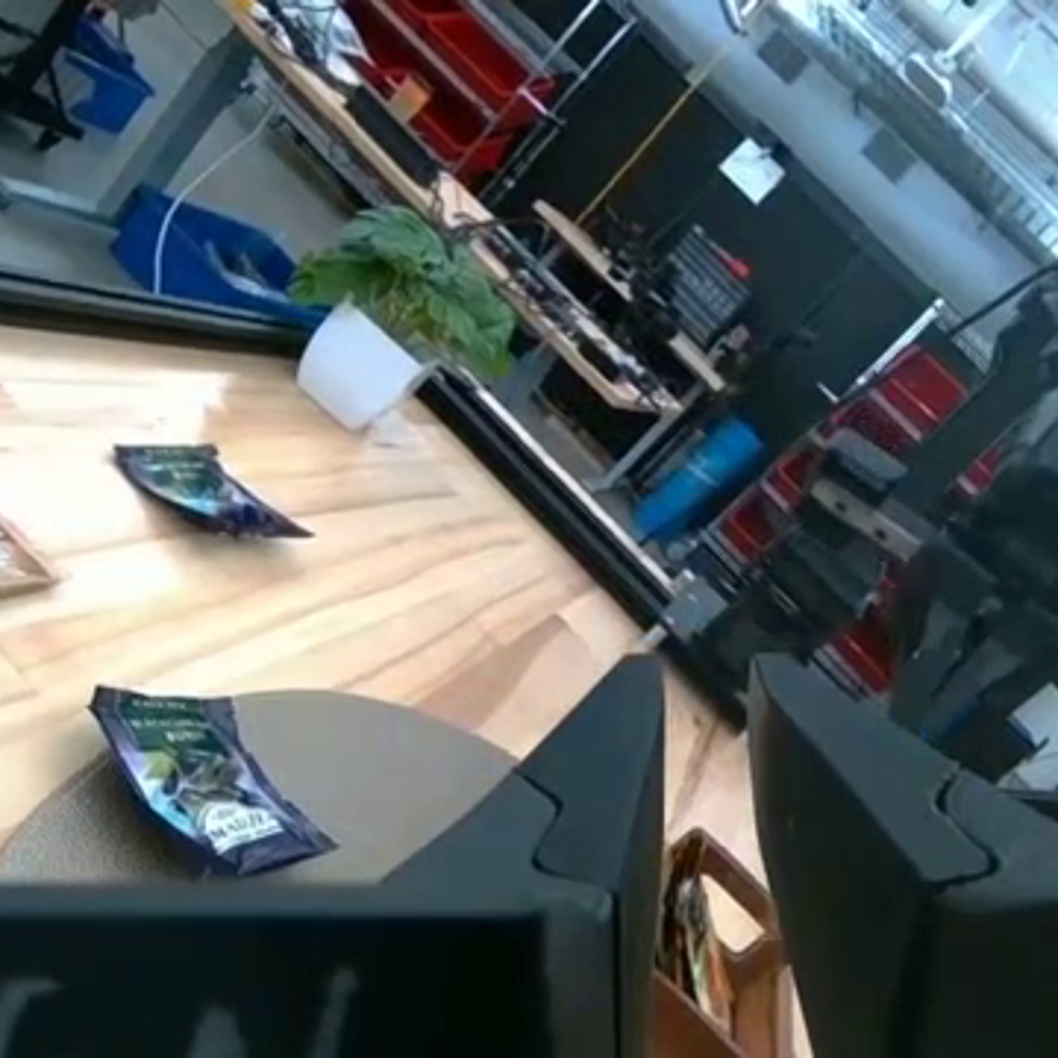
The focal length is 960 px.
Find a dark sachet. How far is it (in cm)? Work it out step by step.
Position in the image: (207, 792)
Edge pixels: (145, 694), (271, 868)
Apparent span = √((271 − 145)² + (868 − 694)²) = 215 px
Actual span ≈ 6.9 cm
Distance = focal length × actual span / apparent span = 960 × 6.9 / 215 = 30.8 cm
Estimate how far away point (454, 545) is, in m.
0.611
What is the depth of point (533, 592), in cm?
65.9
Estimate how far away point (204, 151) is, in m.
2.859
